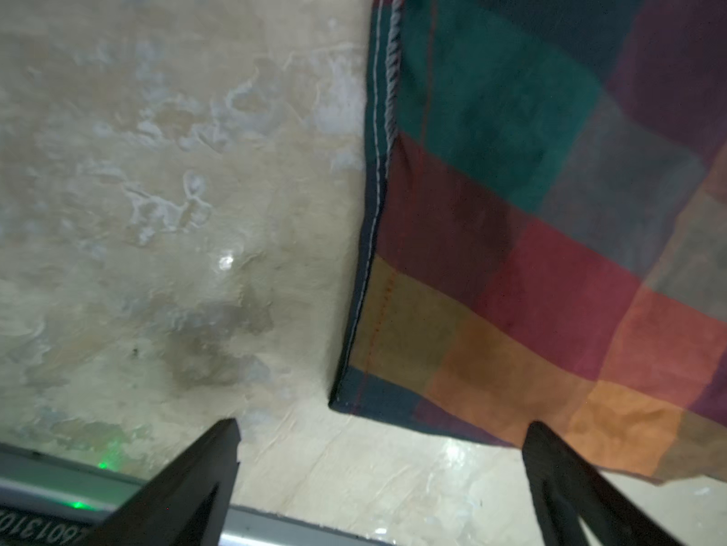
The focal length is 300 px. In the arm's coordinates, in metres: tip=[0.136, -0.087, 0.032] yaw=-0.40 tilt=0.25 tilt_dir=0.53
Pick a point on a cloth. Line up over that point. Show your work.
Cloth: at (595, 279)
Spot straight below the gripper: (368, 395)
Gap right in the picture ≈ 0.070 m
Gap up in the picture ≈ 0.044 m
Picture right, in the arm's axes = (cos(yaw), sin(yaw)) = (cos(-0.40), sin(-0.40)) = (0.921, -0.389)
Picture up, in the arm's axes = (-sin(yaw), cos(yaw)) = (0.389, 0.921)
Move = gap right · picture right + gap up · picture up = 0.070 · (0.921, -0.389) + 0.044 · (0.389, 0.921) = (0.082, 0.013) m
Goal = tip + move = (0.136, -0.087) + (0.082, 0.013) = (0.218, -0.074) m
Length of the move = √(0.082² + 0.013²) = 0.083 m
Lined up before moving (within 0.02 m)? 0.083 ≥ 0.02, so no
